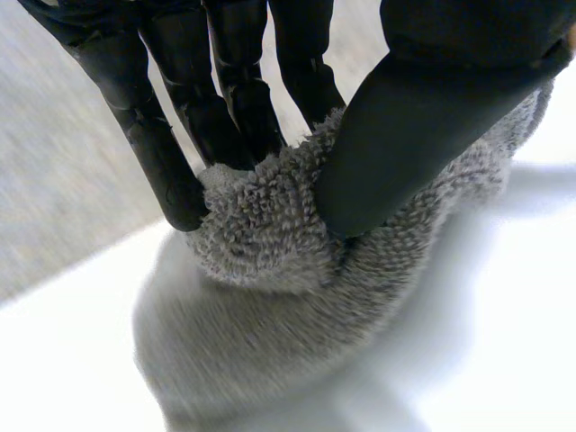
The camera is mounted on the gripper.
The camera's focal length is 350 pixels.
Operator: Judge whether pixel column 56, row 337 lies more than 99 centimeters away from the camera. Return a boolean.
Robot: False
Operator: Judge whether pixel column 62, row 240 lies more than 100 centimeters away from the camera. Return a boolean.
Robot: False
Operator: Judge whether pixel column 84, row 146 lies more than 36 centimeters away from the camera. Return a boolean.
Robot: True
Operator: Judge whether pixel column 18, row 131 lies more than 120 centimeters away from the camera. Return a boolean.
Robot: False
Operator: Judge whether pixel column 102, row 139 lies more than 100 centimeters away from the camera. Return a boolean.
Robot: False
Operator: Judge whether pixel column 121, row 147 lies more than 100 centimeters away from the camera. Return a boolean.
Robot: False
